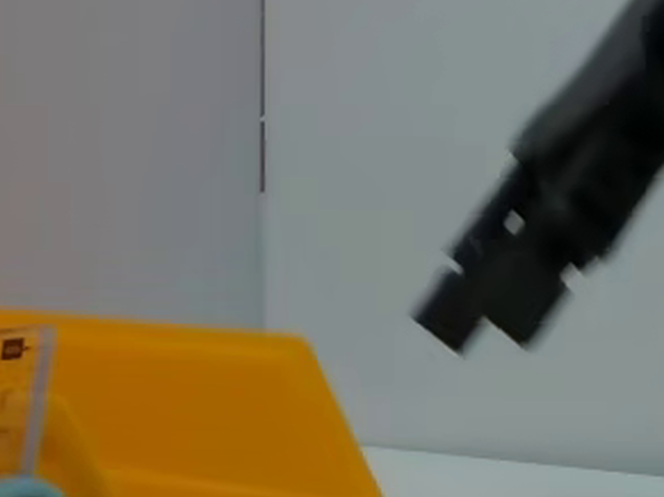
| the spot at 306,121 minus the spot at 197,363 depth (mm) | 342 |
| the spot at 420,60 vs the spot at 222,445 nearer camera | spot at 222,445 |
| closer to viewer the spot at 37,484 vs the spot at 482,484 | spot at 37,484 |
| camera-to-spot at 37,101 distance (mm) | 688 |
